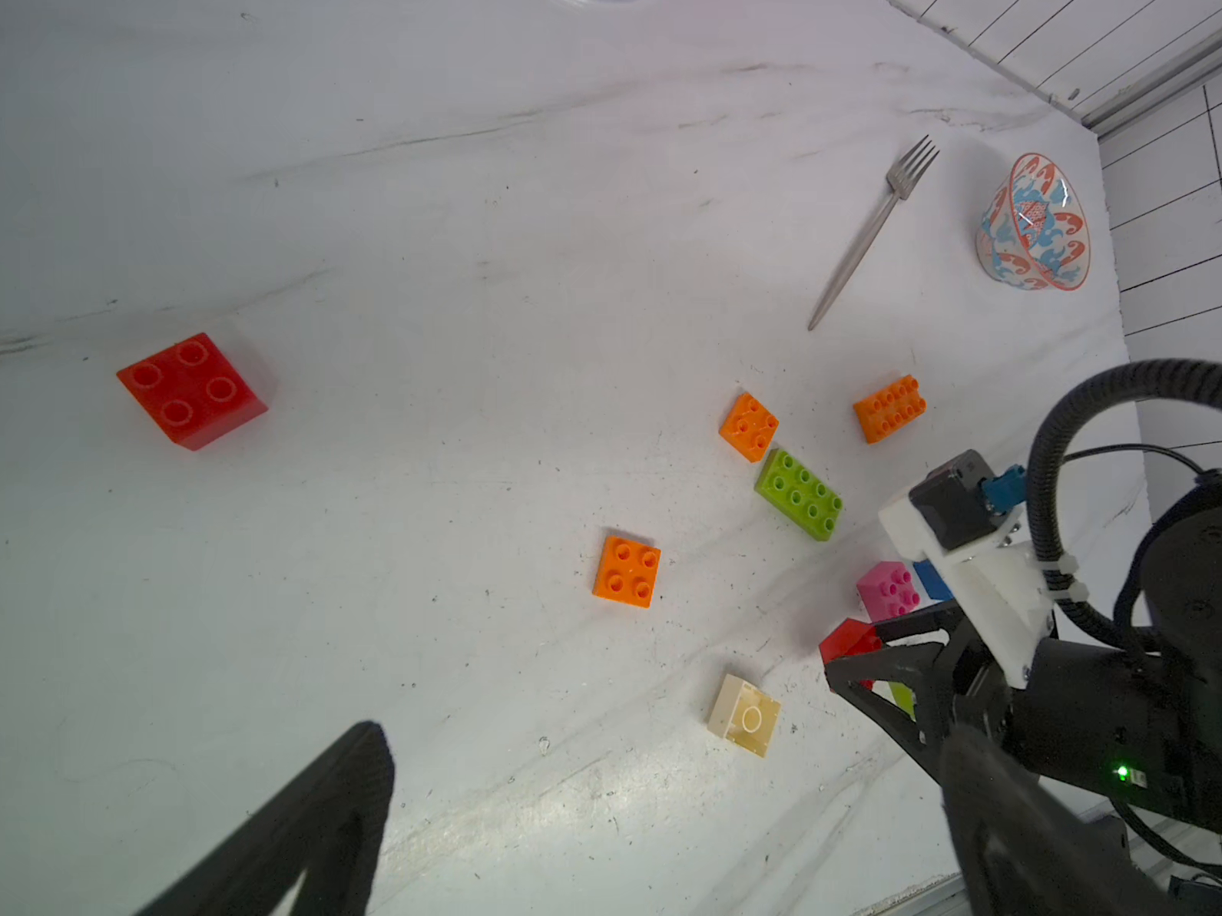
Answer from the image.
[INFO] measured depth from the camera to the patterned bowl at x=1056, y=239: 20 in.
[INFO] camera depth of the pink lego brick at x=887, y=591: 14 in.
